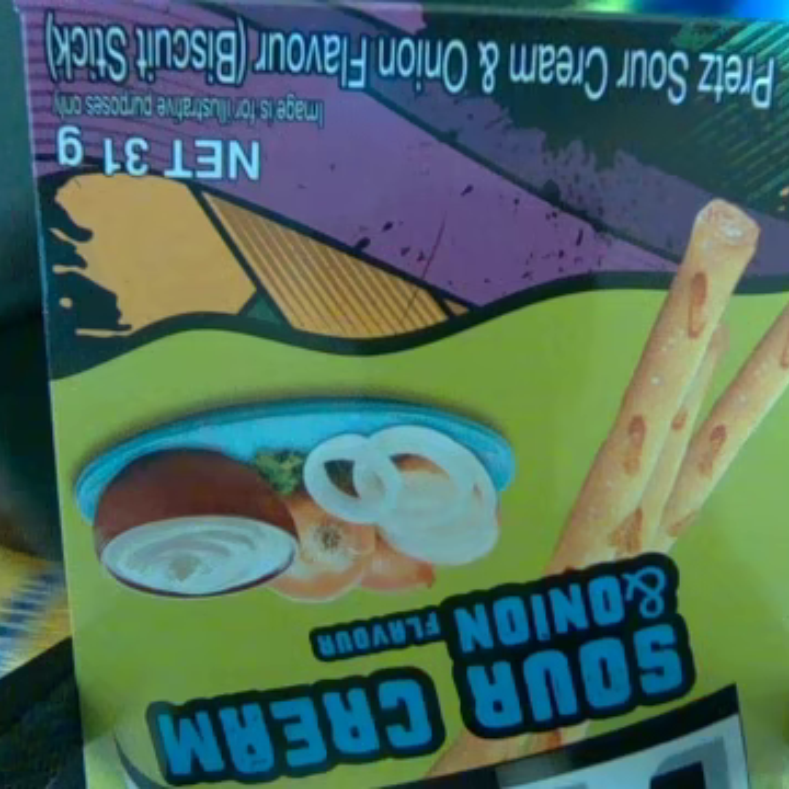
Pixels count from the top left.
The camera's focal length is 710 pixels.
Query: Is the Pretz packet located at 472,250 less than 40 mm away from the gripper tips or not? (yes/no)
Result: No
